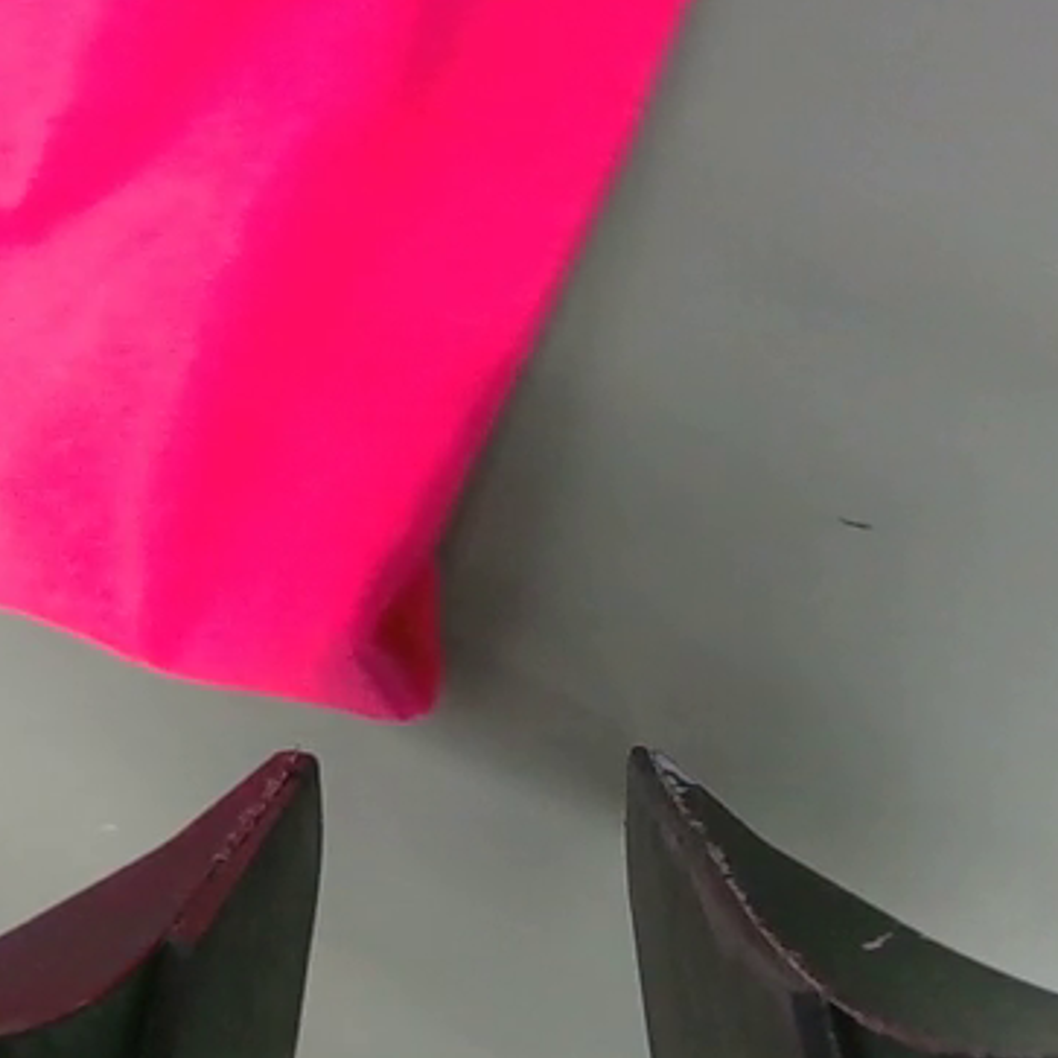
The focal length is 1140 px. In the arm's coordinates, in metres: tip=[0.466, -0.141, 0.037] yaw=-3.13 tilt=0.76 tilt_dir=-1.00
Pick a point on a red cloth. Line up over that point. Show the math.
Red cloth: pixel (158, 246)
Spot straight below the gripper: (509, 751)
Error right in the image ≈ -0.042 m
Error up in the image ≈ 0.067 m
Image right, in the arm's axes = (cos(yaw), sin(yaw)) = (cos(-3.13), sin(-3.13)) = (-1.000, -0.012)
Image up, in the arm's axes = (-sin(yaw), cos(yaw)) = (0.012, -1.000)
Move = error right × image right + error up × image up = -0.042 × (-1.000, -0.012) + 0.067 × (0.012, -1.000) = (0.043, -0.066) m
Goal = tip + move = (0.466, -0.141) + (0.043, -0.066) = (0.509, -0.207) m
Length of the move = √(0.043² + (-0.066)²) = 0.079 m
Lined up already (within 0.02 m)? 0.079 ≥ 0.02, so no
